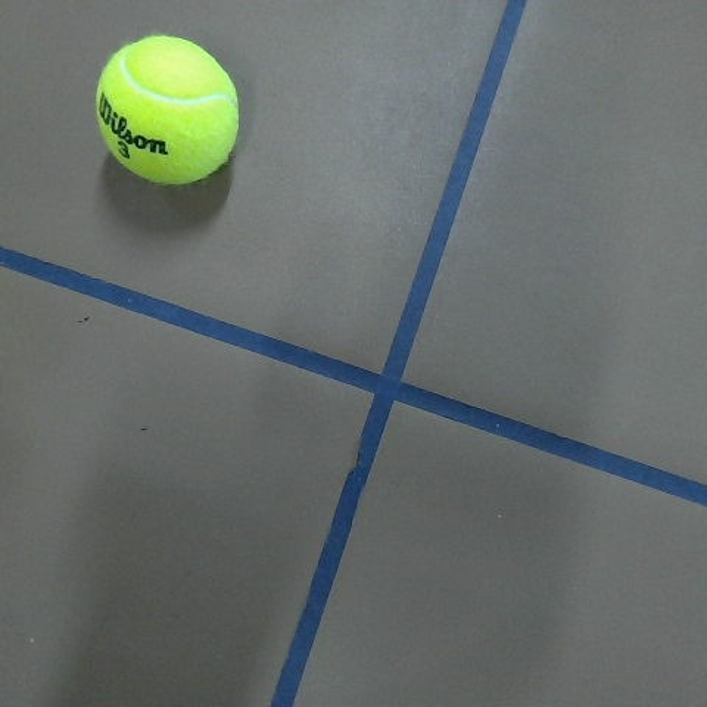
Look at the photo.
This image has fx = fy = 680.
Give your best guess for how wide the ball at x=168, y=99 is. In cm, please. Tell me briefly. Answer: The width across the ball at x=168, y=99 works out to 6.4 cm.
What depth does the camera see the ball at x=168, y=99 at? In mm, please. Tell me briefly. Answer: The camera is separated from the ball at x=168, y=99 by 304 mm.
